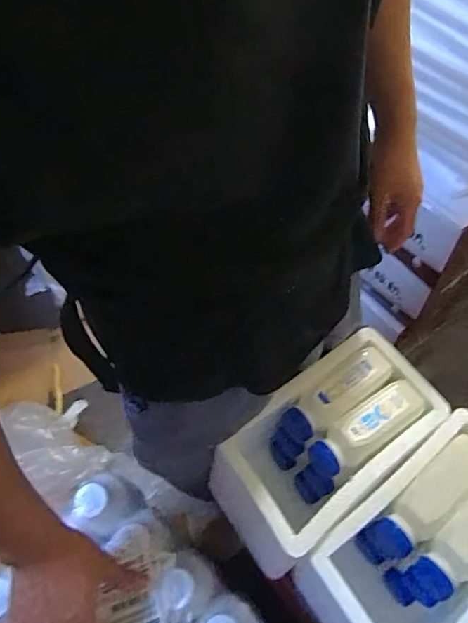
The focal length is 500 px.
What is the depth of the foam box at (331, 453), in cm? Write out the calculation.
Opposite edges: (235, 532), (411, 365)
Actual size: about 29.9 cm
Size in pixels = sqrt((411 - 235)^2 + (532 - 365)^2) = 243 px
Distance from the camera = focal length * actual size / size in pixels = 500 * 29.9 / 243 = 61.5 cm
